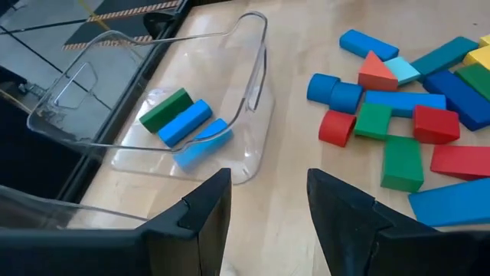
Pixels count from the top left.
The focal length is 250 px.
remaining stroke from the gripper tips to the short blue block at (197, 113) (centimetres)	21.9
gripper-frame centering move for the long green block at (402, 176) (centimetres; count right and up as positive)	+12.1, -4.5
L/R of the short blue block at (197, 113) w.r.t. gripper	left
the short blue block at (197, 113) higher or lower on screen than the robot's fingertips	higher
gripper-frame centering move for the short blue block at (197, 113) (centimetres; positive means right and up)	-7.5, -2.2
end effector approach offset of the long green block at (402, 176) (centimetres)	9.0
